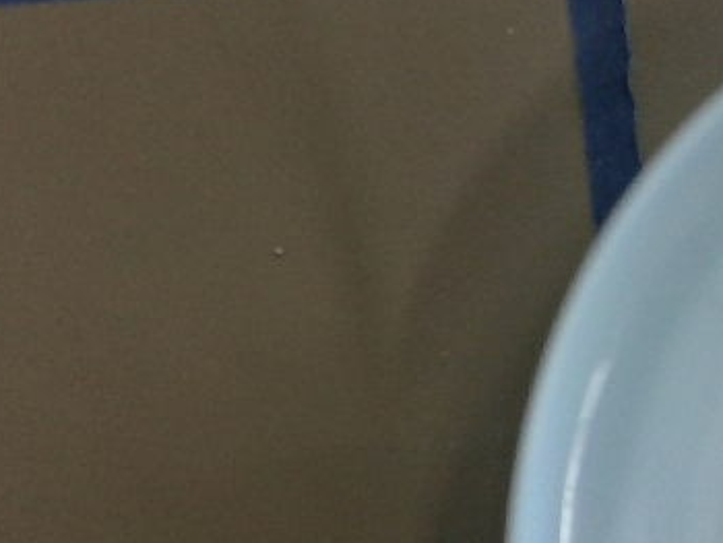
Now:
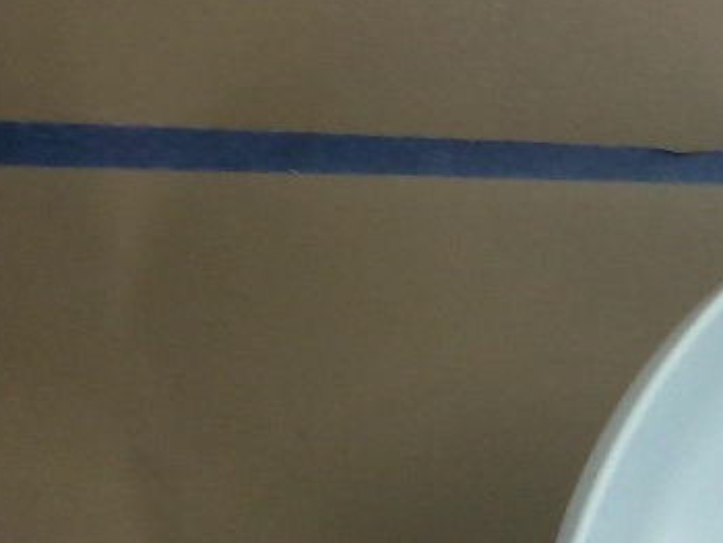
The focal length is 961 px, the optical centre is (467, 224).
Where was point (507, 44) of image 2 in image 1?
out of view
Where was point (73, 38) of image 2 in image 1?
out of view
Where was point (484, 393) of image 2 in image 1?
out of view
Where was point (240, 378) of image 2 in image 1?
out of view
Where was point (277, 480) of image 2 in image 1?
out of view
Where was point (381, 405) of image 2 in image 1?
out of view
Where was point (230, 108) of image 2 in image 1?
out of view
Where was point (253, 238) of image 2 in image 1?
out of view
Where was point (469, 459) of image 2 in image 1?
out of view
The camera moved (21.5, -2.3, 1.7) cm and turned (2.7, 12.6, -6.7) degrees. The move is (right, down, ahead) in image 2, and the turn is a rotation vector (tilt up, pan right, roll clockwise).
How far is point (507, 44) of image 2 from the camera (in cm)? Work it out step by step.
Same point in image 1: out of view, so can't triangulate
Depth by eye: about 24.6 cm
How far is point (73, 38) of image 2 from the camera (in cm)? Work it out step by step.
Same point in image 1: out of view, so can't triangulate
Depth by eye: about 20.8 cm
